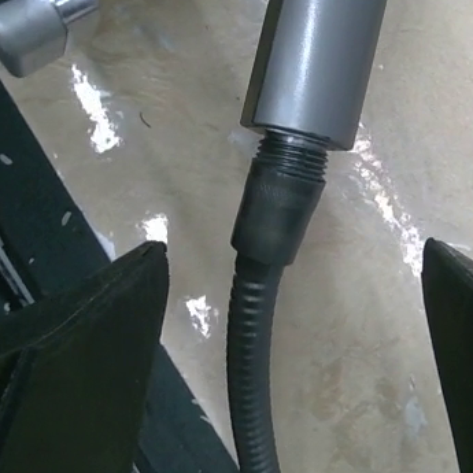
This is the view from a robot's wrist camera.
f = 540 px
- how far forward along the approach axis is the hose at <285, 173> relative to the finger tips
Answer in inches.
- 0.5 in.
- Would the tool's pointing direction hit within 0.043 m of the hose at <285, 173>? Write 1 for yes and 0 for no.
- 1
